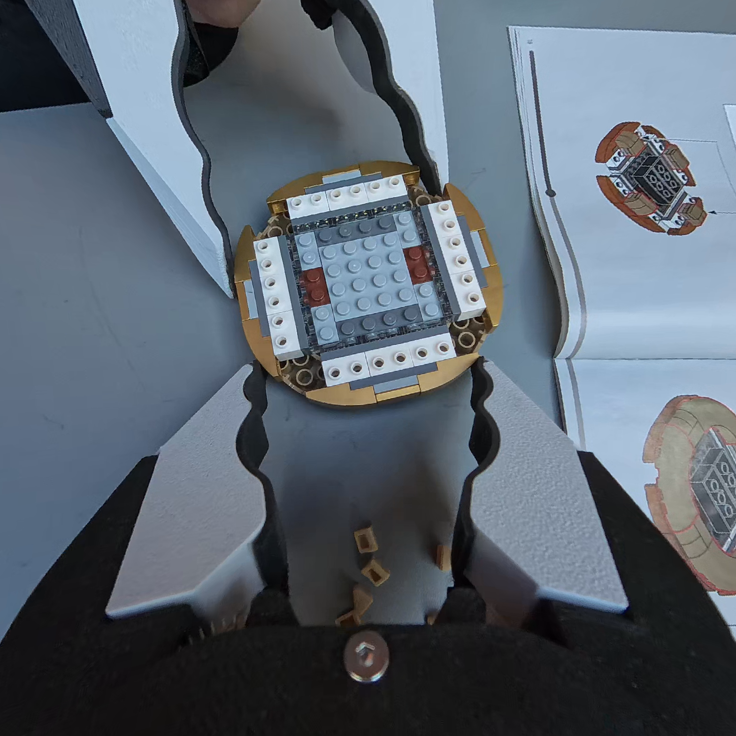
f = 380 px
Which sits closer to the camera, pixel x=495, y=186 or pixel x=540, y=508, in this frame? Pixel x=540, y=508
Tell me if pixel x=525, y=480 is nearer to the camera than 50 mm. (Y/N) N
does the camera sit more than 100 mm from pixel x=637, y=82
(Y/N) Y
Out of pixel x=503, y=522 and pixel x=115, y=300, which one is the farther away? Pixel x=115, y=300
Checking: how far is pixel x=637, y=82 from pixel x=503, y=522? Approximately 254 mm
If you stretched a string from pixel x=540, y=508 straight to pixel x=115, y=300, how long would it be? Approximately 175 mm
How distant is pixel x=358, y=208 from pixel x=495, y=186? Approximately 75 mm
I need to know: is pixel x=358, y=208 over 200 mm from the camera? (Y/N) N
